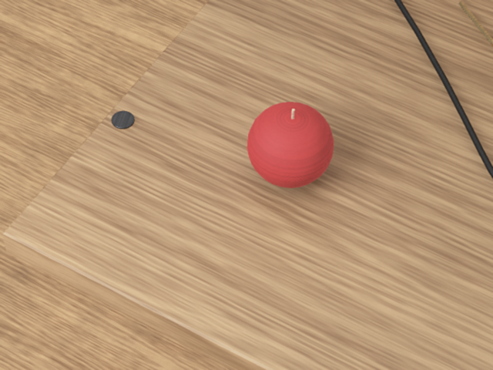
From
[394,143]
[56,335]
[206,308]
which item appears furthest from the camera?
[56,335]

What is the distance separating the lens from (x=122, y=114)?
3.734 ft

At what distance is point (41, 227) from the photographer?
3.474 feet

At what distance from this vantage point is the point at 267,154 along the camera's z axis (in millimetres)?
1049

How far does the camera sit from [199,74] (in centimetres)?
117.5

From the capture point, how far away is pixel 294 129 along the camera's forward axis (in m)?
1.046

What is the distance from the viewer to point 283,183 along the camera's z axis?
1.064m

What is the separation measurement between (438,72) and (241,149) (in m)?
0.207

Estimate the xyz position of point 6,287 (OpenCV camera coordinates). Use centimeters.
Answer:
(-34.2, 14.7, 179.7)

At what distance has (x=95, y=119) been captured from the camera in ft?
6.568

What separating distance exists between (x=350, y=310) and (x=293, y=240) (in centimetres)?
8.1

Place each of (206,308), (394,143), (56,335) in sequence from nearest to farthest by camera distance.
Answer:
(206,308) → (394,143) → (56,335)

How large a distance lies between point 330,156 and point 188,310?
179 millimetres

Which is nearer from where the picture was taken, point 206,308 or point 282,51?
point 206,308

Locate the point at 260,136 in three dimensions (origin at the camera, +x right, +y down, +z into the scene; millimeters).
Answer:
(12, -41, 1053)

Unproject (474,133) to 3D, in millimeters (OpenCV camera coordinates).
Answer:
(204, -46, 1130)

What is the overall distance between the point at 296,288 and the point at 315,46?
279 mm

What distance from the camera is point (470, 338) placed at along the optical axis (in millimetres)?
1002

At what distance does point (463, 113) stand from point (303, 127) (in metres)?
0.179

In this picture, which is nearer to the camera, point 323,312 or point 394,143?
point 323,312

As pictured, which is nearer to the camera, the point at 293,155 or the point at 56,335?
the point at 293,155

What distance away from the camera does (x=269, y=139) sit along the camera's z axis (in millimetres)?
1047
